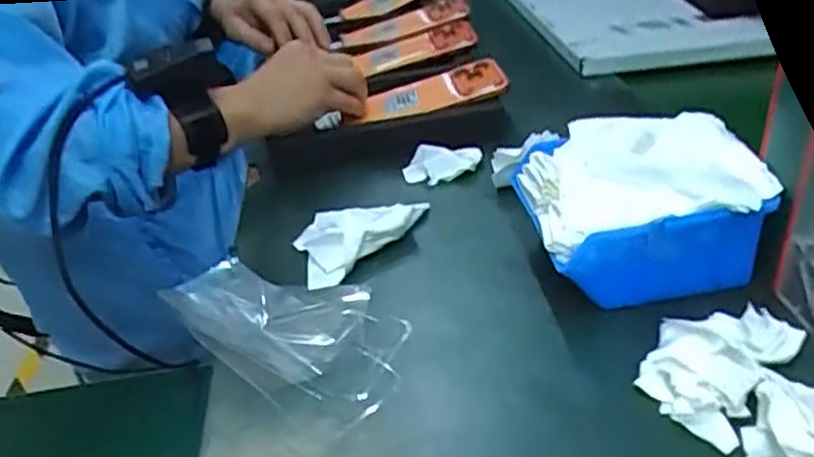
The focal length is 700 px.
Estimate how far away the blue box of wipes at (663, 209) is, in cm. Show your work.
Opposite edges: (513, 188), (783, 188)
Real span: about 17.6 cm
Span in pixels = 783 - 513 = 270 px
Depth = focal length * real span / span in pixels = 700 * 17.6 / 270 = 45.6 cm
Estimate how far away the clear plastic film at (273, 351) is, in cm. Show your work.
Opposite edges: (212, 267), (378, 409)
Real span: about 14.4 cm
Span in pixels = sqrt((378 - 212)^2 + (409 - 267)^2) = 218 px
Depth = focal length * real span / span in pixels = 700 * 14.4 / 218 = 46.2 cm
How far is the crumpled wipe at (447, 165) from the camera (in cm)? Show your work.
Opposite edges: (408, 164), (476, 168)
Real span: about 5.9 cm
Span in pixels = sqrt((476 - 408)^2 + (168 - 164)^2) = 68 px
Depth = focal length * real span / span in pixels = 700 * 5.9 / 68 = 60.7 cm
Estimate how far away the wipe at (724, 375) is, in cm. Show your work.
Opposite edges: (639, 388), (813, 388)
Real span: about 9.5 cm
Span in pixels = 813 - 639 = 174 px
Depth = focal length * real span / span in pixels = 700 * 9.5 / 174 = 38.2 cm
